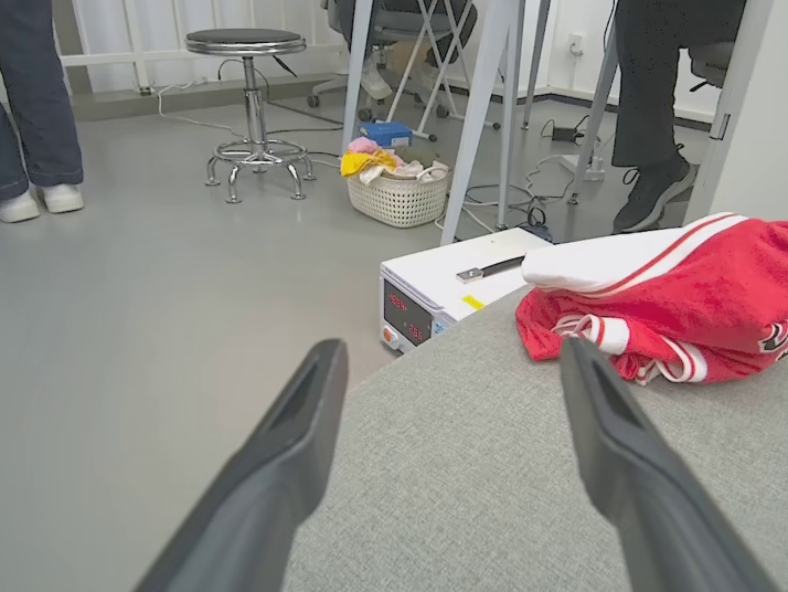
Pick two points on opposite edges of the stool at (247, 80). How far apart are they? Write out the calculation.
True size ≈ 39.6 cm
Edge pixels: (244, 29), (255, 172)
Size in pixels = sqrt((255 - 244)^2 + (172 - 29)^2) = 143 px
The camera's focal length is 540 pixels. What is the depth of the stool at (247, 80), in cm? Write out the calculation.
Distance = focal length * true size / size in pixels = 540 * 39.6 / 143 = 149.5 cm
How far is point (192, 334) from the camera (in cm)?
107.1
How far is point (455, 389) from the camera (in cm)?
35.5
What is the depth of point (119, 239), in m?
1.45
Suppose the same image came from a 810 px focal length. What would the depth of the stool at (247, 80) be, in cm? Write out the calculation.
Distance = focal length * true size / size in pixels = 810 * 39.6 / 143 = 224.3 cm
